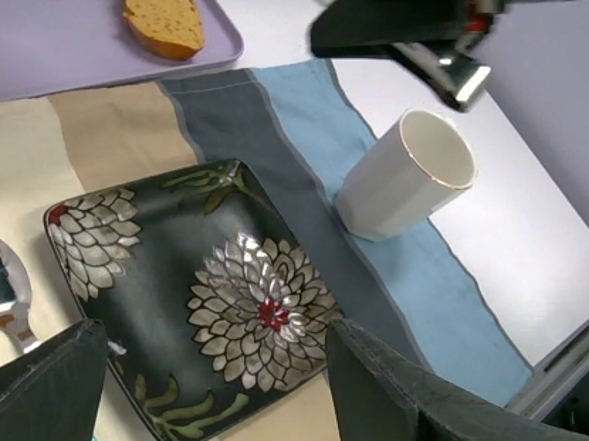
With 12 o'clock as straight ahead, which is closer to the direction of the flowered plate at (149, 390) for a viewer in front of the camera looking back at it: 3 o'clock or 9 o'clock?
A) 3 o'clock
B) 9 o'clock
A
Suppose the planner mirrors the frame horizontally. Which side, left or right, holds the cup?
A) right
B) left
B
